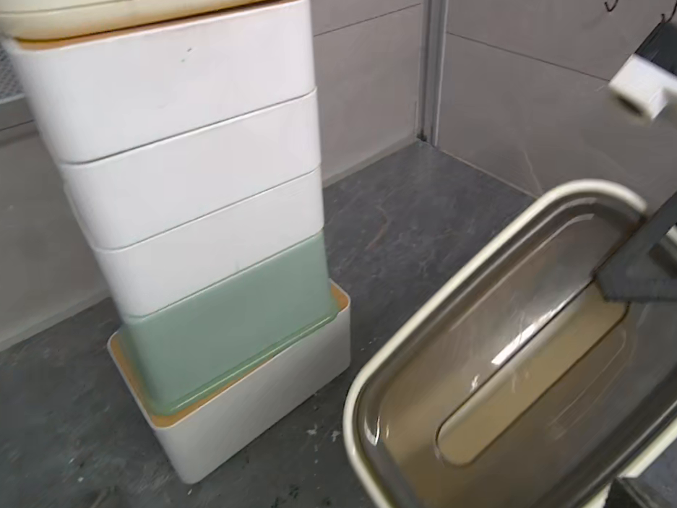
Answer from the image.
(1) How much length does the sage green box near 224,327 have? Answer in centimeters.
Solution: around 17.2 cm
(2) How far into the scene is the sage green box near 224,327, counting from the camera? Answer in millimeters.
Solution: About 405 mm from the camera.
